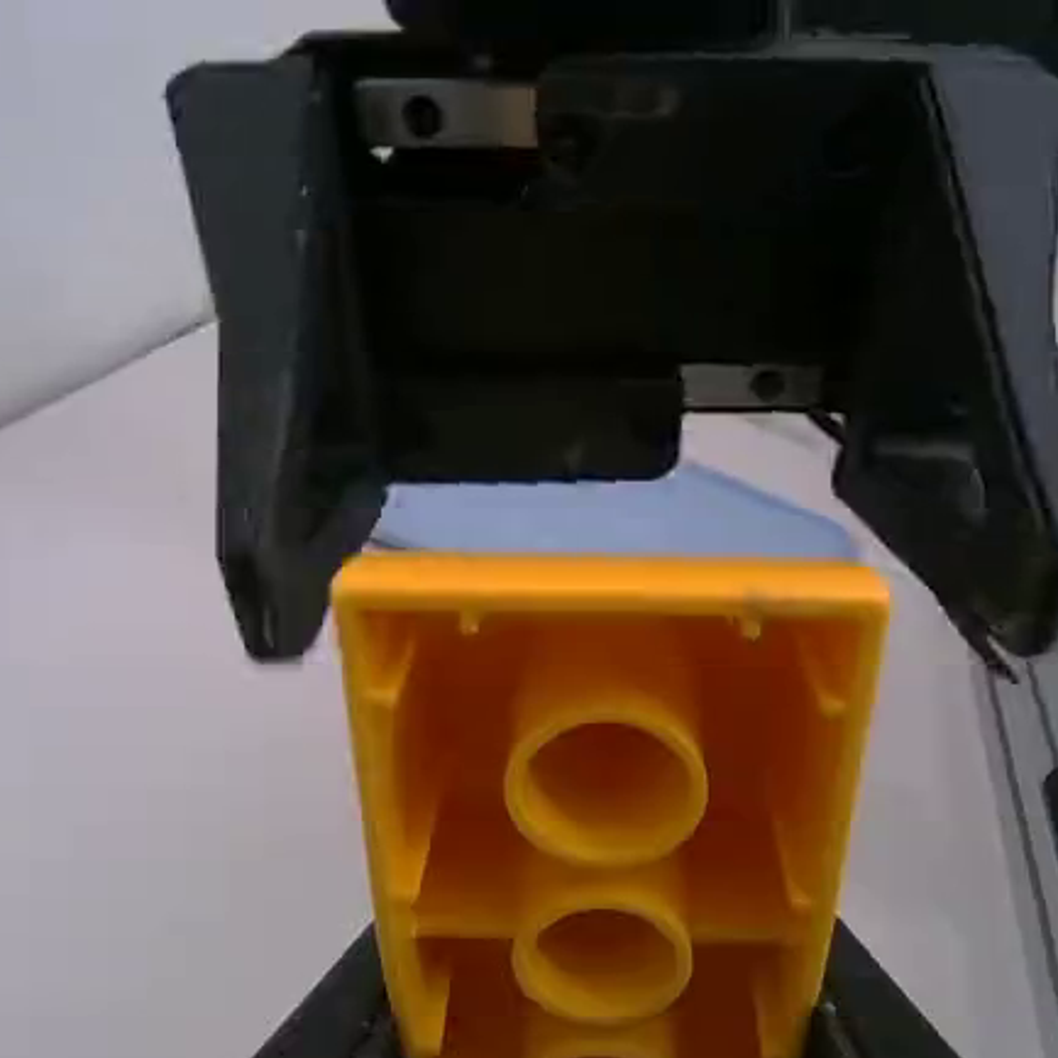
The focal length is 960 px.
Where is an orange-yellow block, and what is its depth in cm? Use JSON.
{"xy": [607, 746], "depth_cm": 6.7}
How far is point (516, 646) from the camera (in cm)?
6.2
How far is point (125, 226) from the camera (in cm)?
68.0
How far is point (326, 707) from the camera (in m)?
0.497
